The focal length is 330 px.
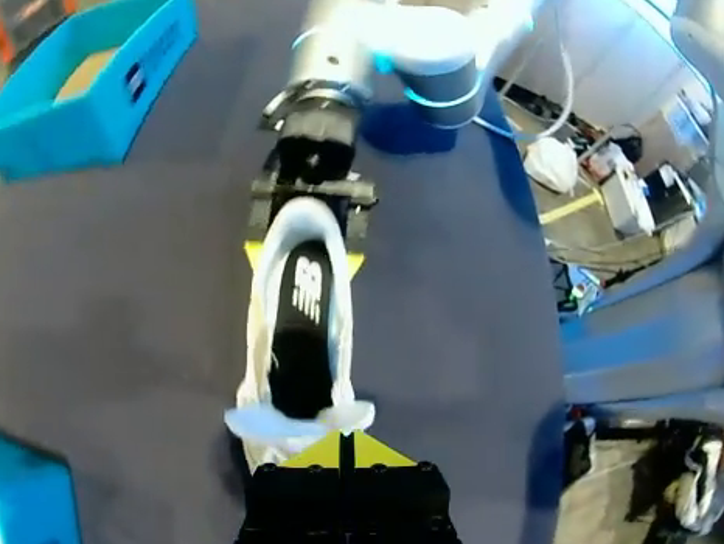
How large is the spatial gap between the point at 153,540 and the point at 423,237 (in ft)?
1.619

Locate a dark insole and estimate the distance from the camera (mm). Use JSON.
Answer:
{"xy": [306, 300], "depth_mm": 309}

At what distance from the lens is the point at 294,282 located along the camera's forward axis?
316 millimetres

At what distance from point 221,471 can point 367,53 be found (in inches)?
18.37

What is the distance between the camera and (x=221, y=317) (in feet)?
1.063

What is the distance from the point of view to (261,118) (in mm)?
424

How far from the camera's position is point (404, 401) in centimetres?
33.3

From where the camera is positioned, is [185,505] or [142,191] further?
[142,191]

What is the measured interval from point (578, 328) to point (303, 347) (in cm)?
72.9

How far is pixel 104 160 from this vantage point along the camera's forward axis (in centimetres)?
34.7

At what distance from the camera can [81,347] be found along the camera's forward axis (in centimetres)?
27.0

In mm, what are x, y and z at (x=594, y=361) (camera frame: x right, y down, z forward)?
(533, 186, 592)

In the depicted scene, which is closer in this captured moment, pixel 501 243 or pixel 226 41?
pixel 501 243

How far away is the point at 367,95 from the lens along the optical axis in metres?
0.308

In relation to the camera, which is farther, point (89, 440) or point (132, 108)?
point (132, 108)

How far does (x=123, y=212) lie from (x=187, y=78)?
0.286 metres

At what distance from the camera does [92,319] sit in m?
0.286

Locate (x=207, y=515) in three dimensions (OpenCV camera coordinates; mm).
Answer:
(-159, 247, 241)
